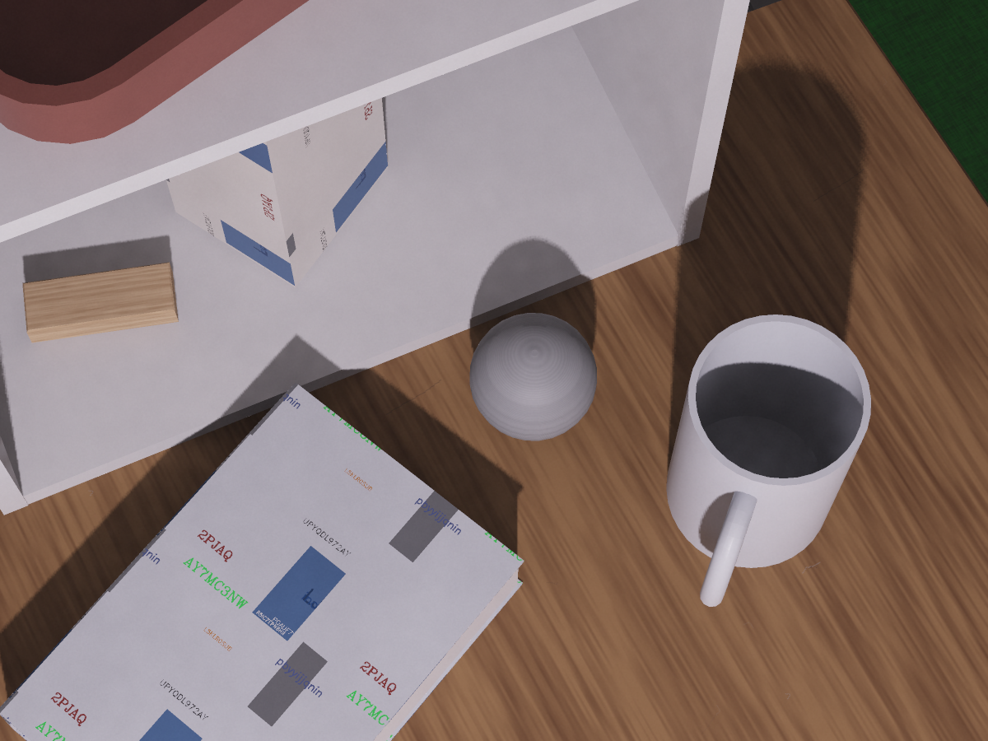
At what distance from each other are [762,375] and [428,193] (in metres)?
0.187

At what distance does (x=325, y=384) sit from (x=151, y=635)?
0.147m

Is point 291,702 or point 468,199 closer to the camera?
point 291,702

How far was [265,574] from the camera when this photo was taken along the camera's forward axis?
0.941 metres

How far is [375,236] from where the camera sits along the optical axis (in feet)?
3.363

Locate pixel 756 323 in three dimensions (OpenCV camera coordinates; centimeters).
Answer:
(10.7, -1.9, 89.9)

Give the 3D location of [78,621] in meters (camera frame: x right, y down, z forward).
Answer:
(-0.175, 0.106, 0.934)

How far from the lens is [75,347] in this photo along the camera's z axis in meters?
1.004

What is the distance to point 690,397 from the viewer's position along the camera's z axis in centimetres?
88.7

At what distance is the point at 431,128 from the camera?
104.6cm

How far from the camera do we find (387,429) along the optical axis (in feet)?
3.290

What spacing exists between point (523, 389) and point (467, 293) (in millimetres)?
79

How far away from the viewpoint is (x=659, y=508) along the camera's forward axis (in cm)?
98.9

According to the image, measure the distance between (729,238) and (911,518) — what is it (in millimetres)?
157

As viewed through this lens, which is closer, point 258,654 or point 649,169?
point 258,654

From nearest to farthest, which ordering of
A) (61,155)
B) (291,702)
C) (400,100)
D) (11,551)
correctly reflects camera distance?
(61,155)
(291,702)
(11,551)
(400,100)

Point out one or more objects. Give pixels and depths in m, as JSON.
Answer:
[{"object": "mug", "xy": [769, 427], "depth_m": 0.999}, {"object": "block", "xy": [100, 302], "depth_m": 0.997}]

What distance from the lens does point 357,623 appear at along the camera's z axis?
3.062 feet
